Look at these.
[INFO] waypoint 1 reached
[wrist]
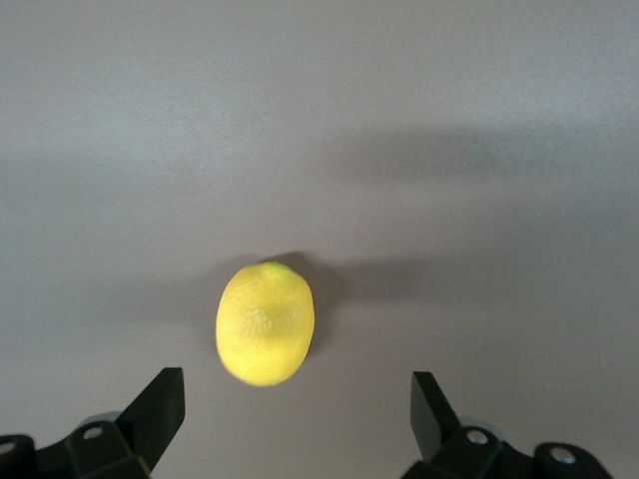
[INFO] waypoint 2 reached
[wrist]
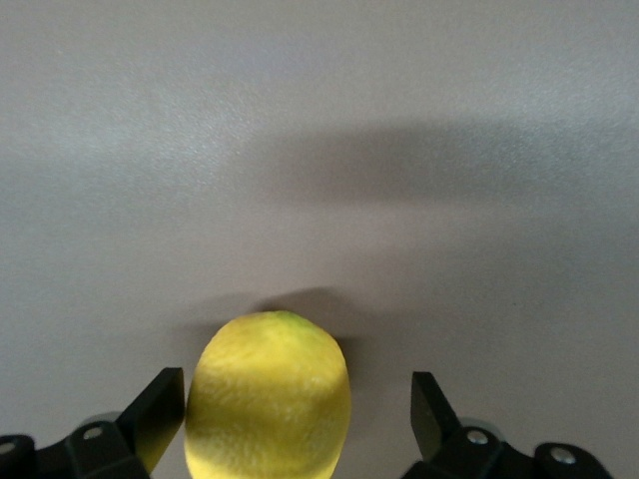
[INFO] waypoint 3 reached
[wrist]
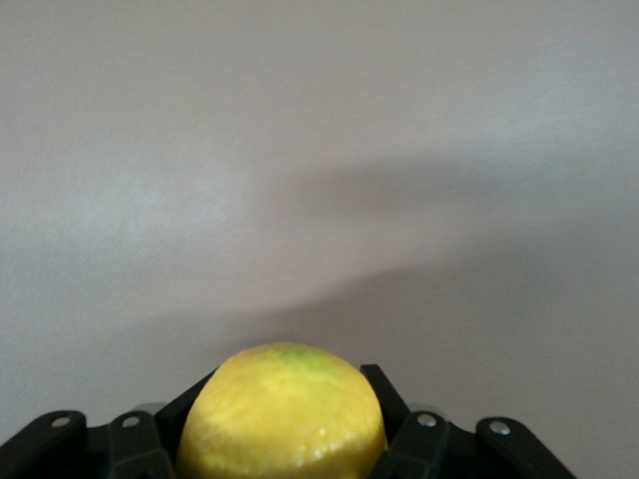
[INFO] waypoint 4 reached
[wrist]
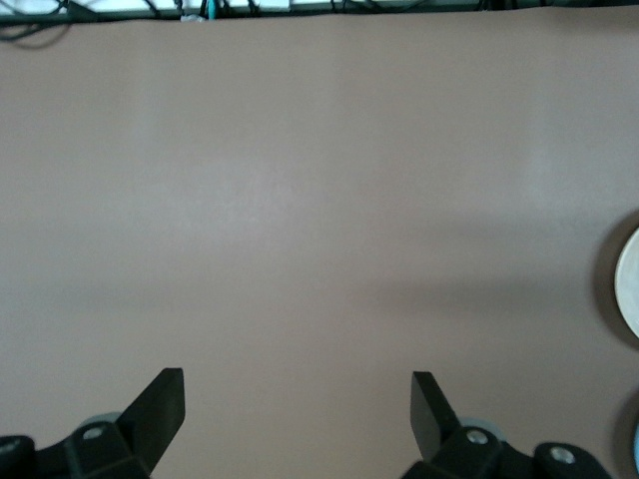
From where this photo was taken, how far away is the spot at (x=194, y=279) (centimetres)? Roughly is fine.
approximately 53 centimeters
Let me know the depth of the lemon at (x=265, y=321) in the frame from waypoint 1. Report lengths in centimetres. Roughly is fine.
approximately 23 centimeters
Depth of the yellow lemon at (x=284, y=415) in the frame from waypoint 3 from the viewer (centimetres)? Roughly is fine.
approximately 10 centimeters
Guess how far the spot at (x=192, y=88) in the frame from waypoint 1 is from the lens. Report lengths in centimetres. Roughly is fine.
approximately 25 centimeters
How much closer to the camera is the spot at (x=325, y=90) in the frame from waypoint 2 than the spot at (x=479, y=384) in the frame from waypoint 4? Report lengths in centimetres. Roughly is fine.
35 centimeters
